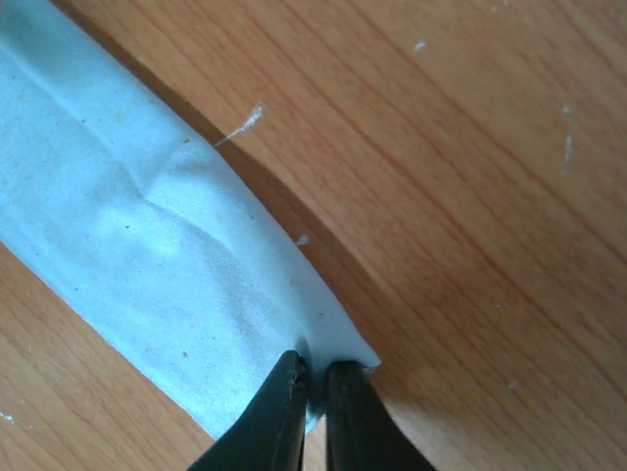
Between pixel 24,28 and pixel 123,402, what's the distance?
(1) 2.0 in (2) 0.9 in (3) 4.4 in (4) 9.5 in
3

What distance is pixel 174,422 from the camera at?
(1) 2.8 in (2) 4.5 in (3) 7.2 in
2

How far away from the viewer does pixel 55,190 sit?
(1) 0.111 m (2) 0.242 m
1

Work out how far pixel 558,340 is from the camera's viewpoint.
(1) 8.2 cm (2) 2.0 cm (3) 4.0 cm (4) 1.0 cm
1

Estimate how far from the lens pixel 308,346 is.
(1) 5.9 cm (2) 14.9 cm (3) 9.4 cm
3

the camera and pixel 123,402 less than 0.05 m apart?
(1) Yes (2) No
2

